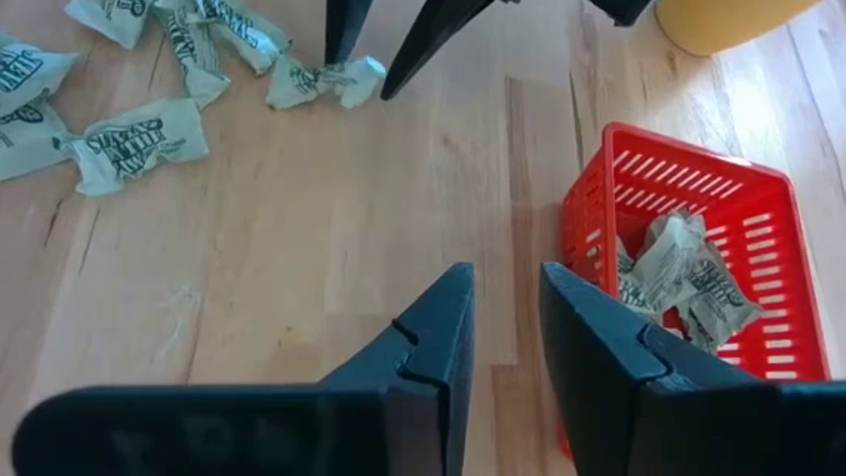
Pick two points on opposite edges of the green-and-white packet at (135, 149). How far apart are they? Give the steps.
True size: about 2.5 cm
Endpoints: (122, 114), (145, 172)
Apparent size = sqrt((145 - 122)^2 + (172 - 114)^2) = 62 px
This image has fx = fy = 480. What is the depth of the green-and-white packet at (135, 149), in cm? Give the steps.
Depth = focal length * true size / apparent size = 480 * 2.5 / 62 = 19.4 cm
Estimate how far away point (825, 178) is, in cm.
34.9
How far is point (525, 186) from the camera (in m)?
0.252
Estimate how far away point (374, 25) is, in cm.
25.1
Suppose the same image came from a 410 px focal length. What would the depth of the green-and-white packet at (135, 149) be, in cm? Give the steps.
Depth = focal length * true size / apparent size = 410 * 2.5 / 62 = 16.5 cm
